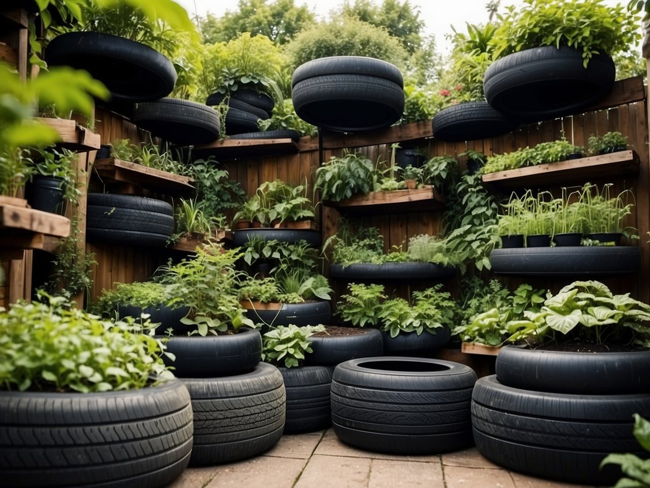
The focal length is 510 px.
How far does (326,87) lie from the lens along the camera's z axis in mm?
4216

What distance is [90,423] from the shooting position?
1.81m

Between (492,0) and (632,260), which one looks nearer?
(632,260)

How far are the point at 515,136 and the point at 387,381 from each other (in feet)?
8.44

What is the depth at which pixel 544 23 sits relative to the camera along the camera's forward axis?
360 centimetres

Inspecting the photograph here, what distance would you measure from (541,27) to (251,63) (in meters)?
2.69

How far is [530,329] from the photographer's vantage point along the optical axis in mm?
2883

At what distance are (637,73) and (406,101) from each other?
1980mm

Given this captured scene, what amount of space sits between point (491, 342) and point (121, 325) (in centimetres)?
250

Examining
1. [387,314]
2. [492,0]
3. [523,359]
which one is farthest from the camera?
[492,0]

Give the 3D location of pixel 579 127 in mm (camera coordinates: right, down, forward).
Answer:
(1992, -911, 4068)

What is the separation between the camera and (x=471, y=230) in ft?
14.0

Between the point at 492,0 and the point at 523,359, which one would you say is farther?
the point at 492,0

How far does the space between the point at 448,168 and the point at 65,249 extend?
3.01m

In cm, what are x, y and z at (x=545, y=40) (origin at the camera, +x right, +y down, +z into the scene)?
(154, -142, 362)

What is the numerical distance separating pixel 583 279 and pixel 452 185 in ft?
4.20

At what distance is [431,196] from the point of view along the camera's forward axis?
13.8 feet

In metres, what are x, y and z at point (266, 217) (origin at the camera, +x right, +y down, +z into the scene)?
(-0.54, -0.24, 4.70)

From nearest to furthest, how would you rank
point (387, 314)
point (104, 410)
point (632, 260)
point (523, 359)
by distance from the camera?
point (104, 410) → point (523, 359) → point (632, 260) → point (387, 314)

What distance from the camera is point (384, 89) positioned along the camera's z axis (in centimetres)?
424

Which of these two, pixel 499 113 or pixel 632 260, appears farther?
pixel 499 113

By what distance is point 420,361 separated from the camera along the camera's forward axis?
3.40 metres

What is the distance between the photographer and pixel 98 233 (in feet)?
11.7
